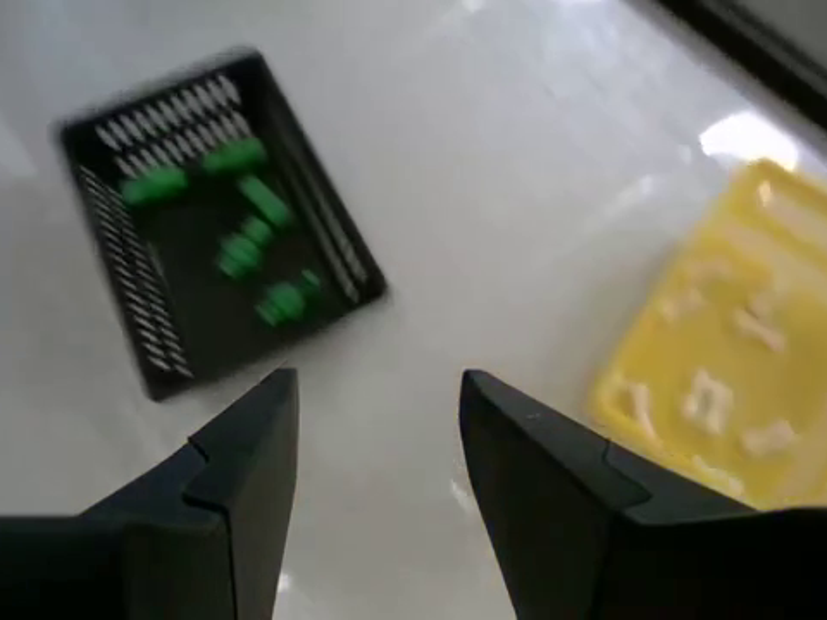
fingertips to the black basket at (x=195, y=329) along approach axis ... 172 millimetres
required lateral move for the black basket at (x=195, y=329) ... left
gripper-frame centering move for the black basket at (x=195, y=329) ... left by 86 millimetres, down by 59 millimetres
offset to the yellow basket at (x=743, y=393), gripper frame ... right by 189 millimetres, down by 82 millimetres, forward by 146 millimetres
